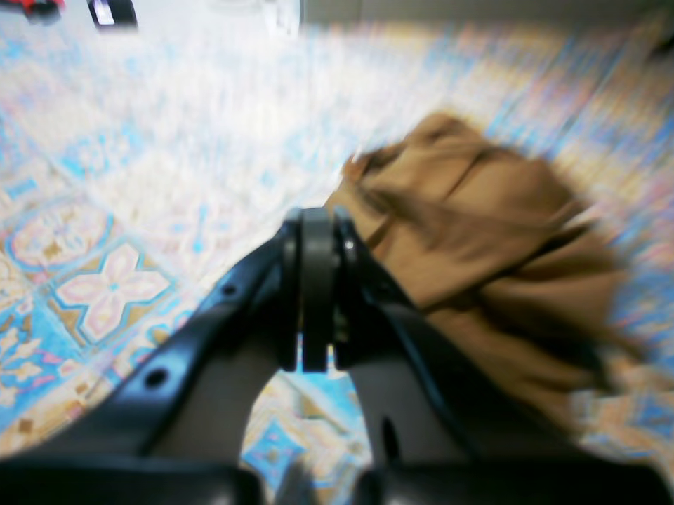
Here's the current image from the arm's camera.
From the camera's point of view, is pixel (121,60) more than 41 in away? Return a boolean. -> False
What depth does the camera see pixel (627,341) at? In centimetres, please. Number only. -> 29.8
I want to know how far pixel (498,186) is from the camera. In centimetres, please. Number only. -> 33.2
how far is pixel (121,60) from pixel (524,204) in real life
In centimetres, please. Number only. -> 65.2
